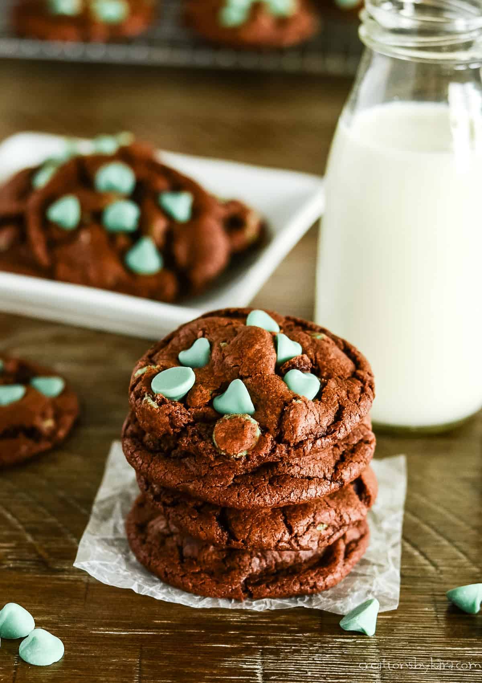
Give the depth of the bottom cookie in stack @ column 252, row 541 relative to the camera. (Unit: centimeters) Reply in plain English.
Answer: Roughly 37.1 centimetres from the viewpoint.
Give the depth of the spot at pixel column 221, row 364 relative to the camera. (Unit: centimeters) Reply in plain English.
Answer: Roughly 38.1 centimetres from the viewpoint.
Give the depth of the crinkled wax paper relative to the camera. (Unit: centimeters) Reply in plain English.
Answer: Roughly 38.5 centimetres from the viewpoint.
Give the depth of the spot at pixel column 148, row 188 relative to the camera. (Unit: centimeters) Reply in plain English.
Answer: Roughly 53.1 centimetres from the viewpoint.
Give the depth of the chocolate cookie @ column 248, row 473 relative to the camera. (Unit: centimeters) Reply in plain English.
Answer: Roughly 36.5 centimetres from the viewpoint.
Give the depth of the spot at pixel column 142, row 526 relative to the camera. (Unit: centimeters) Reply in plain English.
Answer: Roughly 40.3 centimetres from the viewpoint.
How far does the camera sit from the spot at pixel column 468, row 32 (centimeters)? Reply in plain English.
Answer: 41.0 centimetres, roughly.
